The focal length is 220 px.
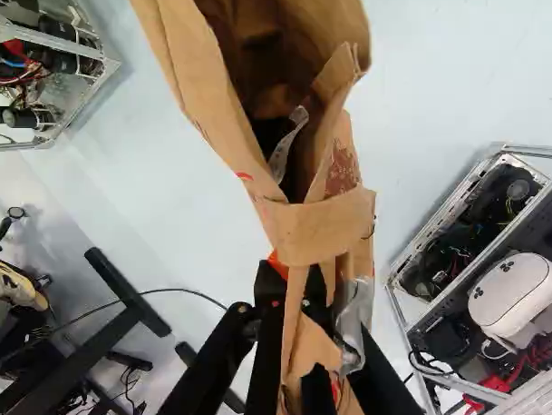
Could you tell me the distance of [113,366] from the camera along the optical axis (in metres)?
1.422

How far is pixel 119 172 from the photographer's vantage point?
94.6 centimetres

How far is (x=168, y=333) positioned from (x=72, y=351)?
0.966 m

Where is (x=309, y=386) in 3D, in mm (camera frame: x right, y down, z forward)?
(14, 73, 83)

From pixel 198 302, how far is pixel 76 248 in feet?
2.302

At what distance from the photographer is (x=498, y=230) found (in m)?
0.549

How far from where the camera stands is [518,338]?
0.336 m

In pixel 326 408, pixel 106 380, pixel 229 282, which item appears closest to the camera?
pixel 326 408

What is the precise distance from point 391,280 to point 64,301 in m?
1.826

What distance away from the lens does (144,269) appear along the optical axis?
3.579ft

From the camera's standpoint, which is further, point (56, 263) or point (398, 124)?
point (56, 263)

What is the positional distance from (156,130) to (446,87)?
970 millimetres

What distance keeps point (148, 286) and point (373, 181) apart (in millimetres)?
1172

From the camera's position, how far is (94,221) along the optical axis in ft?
3.498

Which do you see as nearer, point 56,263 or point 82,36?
point 82,36

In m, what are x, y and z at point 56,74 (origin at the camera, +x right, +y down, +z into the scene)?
(-0.762, -0.463, 0.789)

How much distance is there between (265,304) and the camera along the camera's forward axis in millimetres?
124

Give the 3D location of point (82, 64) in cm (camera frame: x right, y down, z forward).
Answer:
(-60.5, -44.4, 71.3)

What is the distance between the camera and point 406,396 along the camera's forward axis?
77 mm

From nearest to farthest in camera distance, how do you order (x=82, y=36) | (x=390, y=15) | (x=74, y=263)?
(x=390, y=15) → (x=82, y=36) → (x=74, y=263)

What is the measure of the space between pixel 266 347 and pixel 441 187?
2.700 ft

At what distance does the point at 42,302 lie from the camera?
1299 millimetres
